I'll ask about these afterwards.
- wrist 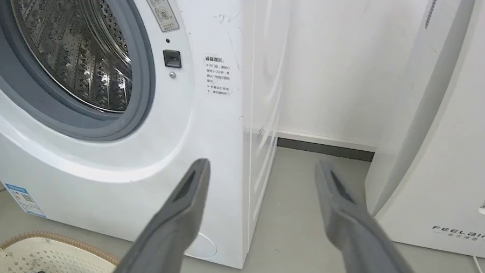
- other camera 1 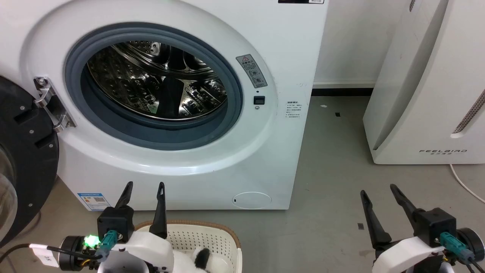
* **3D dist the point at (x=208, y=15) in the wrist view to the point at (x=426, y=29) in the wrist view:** 0.438 m
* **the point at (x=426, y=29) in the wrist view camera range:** 0.490 m
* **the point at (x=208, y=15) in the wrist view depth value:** 0.294 m
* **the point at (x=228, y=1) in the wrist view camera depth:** 0.281 m
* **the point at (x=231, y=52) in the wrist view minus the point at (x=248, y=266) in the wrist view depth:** -0.302 m
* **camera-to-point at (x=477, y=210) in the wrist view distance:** 0.506 m
